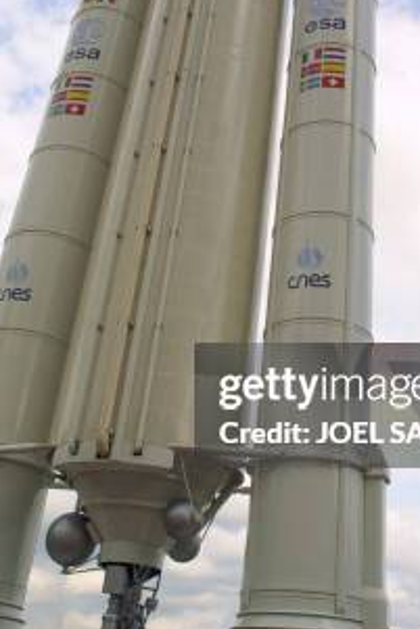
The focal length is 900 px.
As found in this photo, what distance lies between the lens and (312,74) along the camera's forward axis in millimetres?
14741

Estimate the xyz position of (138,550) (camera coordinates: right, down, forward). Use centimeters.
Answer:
(-93, 314, 1280)

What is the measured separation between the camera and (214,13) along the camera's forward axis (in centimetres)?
1497

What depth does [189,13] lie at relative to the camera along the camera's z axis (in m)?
14.8

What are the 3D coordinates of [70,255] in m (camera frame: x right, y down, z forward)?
(-2.31, -0.99, 15.15)

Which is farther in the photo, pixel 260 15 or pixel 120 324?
pixel 260 15

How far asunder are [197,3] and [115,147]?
2999 mm

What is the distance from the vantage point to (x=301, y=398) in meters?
12.4

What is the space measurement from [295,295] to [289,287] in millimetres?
209

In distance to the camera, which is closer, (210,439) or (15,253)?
(210,439)

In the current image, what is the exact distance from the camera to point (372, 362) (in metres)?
13.0

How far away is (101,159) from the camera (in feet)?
52.2

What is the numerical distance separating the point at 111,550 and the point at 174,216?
187 inches

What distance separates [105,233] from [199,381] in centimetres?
277

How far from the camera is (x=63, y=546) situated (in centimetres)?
1314

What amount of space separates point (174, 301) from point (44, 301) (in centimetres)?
260

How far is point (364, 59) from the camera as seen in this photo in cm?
1507

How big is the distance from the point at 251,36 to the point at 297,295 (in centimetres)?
512

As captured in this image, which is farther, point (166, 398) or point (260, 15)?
point (260, 15)

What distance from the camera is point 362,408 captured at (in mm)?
12525

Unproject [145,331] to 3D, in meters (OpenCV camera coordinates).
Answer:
(-0.90, 0.21, 12.90)
